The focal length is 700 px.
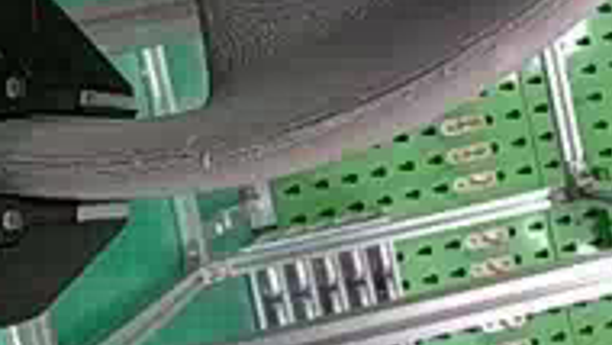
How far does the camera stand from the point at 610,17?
115.1 centimetres

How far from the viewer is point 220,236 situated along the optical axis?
90.2cm

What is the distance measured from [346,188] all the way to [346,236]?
0.442m

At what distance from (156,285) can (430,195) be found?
25.17 inches

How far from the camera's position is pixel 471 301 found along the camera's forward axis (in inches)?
14.41

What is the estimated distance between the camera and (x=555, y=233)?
1174mm

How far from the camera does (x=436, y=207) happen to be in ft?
3.898

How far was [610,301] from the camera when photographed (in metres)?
1.174

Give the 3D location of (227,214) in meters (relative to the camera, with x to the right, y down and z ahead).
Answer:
(-0.099, 0.054, 0.937)

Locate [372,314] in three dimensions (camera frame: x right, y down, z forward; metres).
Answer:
(0.036, 0.076, 0.375)

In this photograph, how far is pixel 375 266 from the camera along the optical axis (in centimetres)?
104.2

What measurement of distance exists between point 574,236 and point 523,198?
50.3cm

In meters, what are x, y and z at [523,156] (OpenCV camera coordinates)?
(0.379, -0.028, 1.173)

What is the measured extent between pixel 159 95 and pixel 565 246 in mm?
764

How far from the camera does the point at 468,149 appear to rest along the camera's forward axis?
3.870 feet

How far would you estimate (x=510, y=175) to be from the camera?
1.176 metres
